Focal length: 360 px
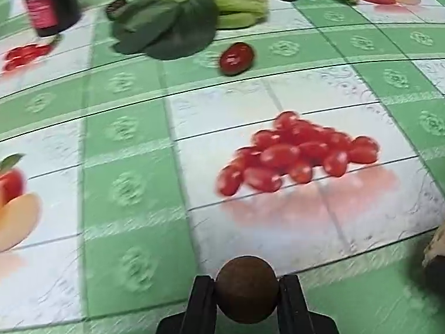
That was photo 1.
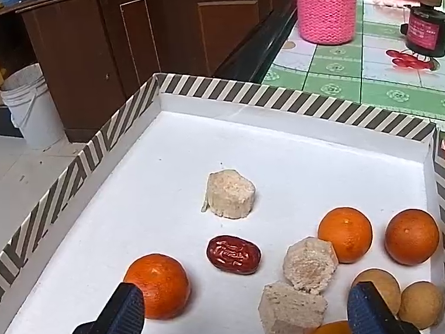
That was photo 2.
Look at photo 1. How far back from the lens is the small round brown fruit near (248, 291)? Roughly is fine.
110 millimetres, roughly.
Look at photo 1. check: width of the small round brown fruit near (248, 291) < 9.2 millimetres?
no
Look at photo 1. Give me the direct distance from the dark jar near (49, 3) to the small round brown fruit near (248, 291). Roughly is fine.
About 340 millimetres.
